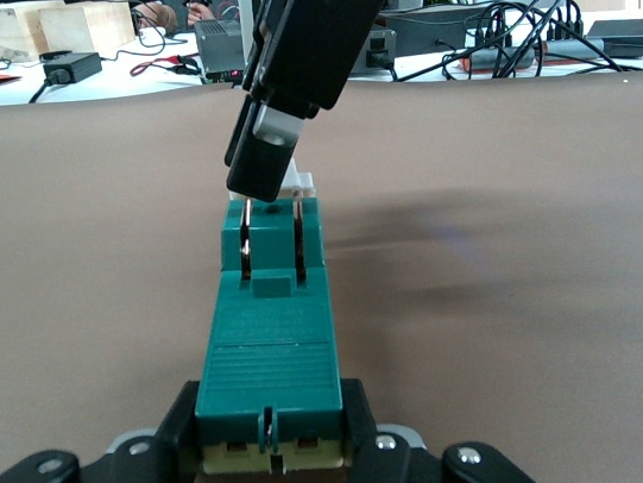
Need depth of the switch near <272, 351> from the camera. Round it.

0.14m.

Need depth of pixel <317, 161> from the camera. Round it.

0.36m.

Need depth of pixel <178, 198> from the camera. Round it.

0.31m.

Need depth of pixel <546, 57> from the camera. Round it.

0.67m.

Need depth of pixel <119, 401> from the camera. Round it.

0.17m.

Need depth of pixel <48, 181> from the camera. Round it.

0.34m.

distance from camera to pixel <348, 234>? Round it.

0.26m.

